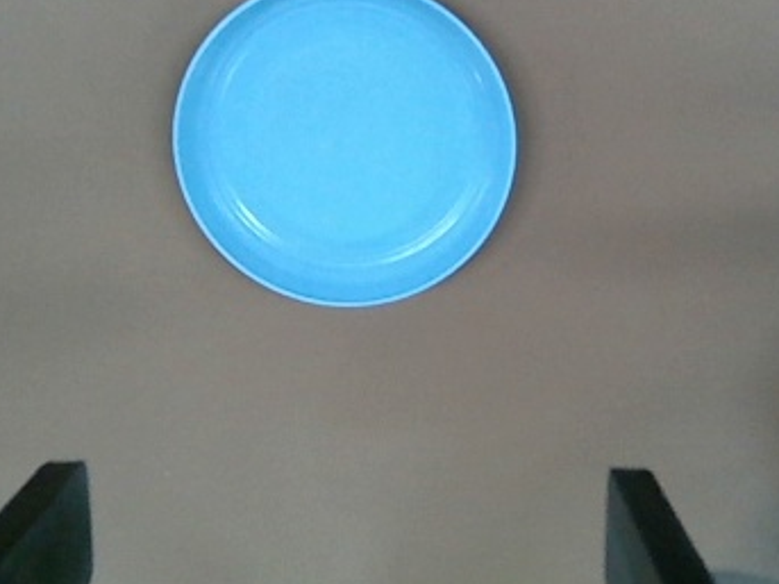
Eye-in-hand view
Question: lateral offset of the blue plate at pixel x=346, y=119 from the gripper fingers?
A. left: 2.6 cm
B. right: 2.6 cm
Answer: A

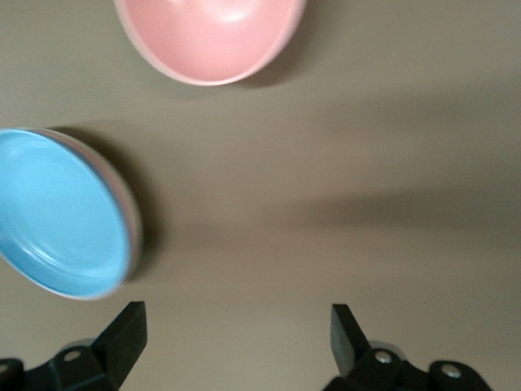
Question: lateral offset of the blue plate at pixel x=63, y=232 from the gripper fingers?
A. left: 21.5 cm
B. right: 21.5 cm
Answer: A

